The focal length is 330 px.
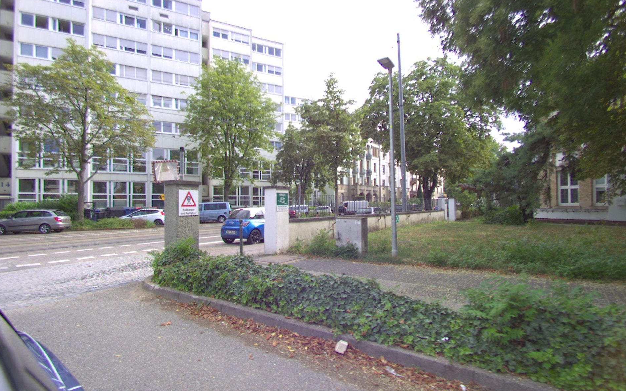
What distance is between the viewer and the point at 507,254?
23.7 ft

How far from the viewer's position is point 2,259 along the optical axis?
10.0 m

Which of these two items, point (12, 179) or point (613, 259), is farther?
point (12, 179)

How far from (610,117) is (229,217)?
12.4 meters

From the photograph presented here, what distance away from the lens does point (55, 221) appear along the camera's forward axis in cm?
2028

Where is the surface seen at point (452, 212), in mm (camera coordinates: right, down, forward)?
(11206, 1312, 26639)

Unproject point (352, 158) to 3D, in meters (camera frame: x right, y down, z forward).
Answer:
(2.49, -2.25, 20.79)

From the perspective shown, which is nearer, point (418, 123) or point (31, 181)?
point (418, 123)

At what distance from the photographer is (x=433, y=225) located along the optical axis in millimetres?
18708

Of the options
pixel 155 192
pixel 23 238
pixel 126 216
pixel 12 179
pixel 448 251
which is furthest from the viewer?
pixel 155 192

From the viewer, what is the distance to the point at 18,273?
8.15 m

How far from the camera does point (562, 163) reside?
1806 cm

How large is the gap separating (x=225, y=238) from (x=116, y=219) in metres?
14.8

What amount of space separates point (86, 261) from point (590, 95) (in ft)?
44.1

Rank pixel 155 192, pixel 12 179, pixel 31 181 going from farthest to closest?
1. pixel 155 192
2. pixel 31 181
3. pixel 12 179

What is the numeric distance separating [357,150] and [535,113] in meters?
10.7

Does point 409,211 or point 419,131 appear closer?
point 409,211

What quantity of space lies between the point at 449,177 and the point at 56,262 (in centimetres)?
4205

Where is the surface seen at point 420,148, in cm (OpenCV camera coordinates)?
(938, -401, 2887)

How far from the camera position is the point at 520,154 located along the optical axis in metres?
17.4

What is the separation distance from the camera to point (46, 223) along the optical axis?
20.2 meters

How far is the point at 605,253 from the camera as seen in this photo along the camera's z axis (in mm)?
6263

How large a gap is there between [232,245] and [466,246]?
838cm
